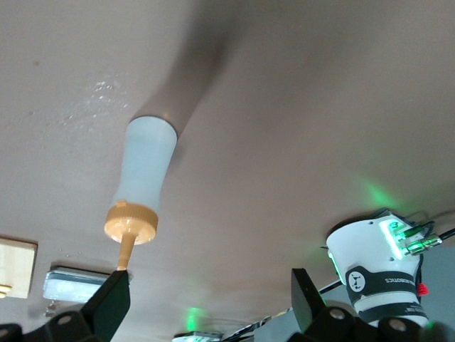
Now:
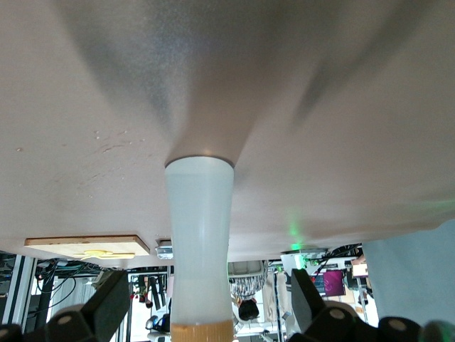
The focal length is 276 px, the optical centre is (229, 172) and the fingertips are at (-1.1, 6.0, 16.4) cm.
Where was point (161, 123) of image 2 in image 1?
[149, 75]
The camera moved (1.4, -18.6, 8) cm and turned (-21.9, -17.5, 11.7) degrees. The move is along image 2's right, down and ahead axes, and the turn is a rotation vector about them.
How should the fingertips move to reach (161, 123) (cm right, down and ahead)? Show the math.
Match in image 1: (149, 75)
Lens distortion: small
With the camera's turn undone = (149, 75) rotated by (21.9, 17.5, -11.7) degrees = (195, -44)
Disparity in y = -44 − 123 = -167 px
Pixels from centre = -44 − 172 = -216 px
Depth = (focal length × move down − pixels from centre × move ahead) ÷ disparity = (276 × (-18.6) − (-216) × 8) ÷ (-167) = (-5133.6 − (-1728)) ÷ (-167) = -3405.6 ÷ (-167) = 20.4 cm
Right of the camera = (x − centre x) × depth ÷ focal length = (161 − 229) × 20.4 ÷ 276 = -5.0 cm
Down from the camera = (y − centre y) × depth ÷ focal length = (123 − 172) × 20.4 ÷ 276 = -3.6 cm
From the fingertips = (right, down, depth) − fingertips = (-5.0, -3.6, 20.4) − (-1.1, 6.0, 16.4) = (-3.9, -9.6, 4.0) cm
Between the fingers? no
